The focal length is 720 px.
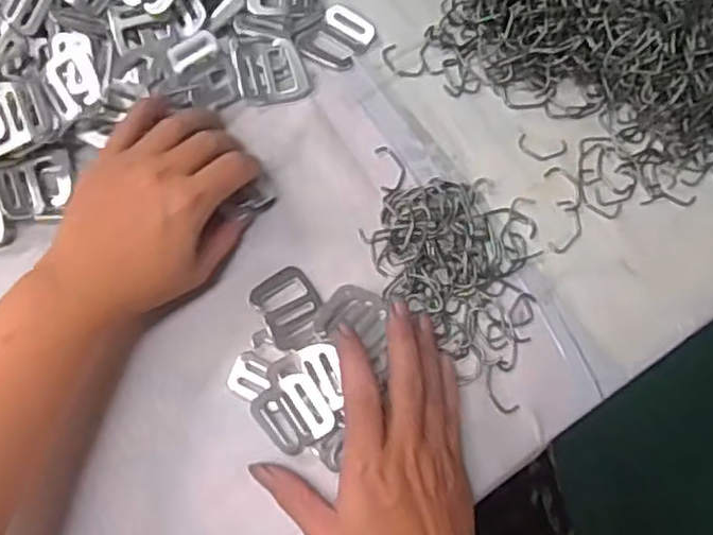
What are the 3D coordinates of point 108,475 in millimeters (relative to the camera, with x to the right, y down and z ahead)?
(-137, 115, 395)

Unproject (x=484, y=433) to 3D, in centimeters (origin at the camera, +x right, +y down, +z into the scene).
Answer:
(7.4, 9.6, 41.9)

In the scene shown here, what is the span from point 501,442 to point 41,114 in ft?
1.09

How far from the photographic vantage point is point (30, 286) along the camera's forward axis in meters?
0.35

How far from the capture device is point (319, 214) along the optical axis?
0.46 m

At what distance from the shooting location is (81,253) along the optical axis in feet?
1.19

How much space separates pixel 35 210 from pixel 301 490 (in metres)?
0.23

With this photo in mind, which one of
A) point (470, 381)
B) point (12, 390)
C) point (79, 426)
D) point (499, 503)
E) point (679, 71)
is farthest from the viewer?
point (499, 503)

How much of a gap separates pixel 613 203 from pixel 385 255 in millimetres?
155

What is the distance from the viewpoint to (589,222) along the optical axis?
18.44 inches

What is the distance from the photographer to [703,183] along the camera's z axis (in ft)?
1.59

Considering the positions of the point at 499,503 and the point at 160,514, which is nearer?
the point at 160,514

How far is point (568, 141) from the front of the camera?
0.49m

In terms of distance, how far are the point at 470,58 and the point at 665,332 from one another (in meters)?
0.22

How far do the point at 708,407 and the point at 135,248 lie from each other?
3.749 feet

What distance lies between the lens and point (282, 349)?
0.42m

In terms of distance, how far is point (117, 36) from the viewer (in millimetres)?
460

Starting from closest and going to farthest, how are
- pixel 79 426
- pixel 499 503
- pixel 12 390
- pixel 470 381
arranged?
pixel 12 390 → pixel 79 426 → pixel 470 381 → pixel 499 503

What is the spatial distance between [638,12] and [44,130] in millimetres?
383

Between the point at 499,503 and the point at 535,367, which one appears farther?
the point at 499,503

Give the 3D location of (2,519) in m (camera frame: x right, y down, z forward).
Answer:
(-0.164, 0.117, 0.331)

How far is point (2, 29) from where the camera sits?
445 millimetres

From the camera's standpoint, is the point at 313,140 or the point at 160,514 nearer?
the point at 160,514
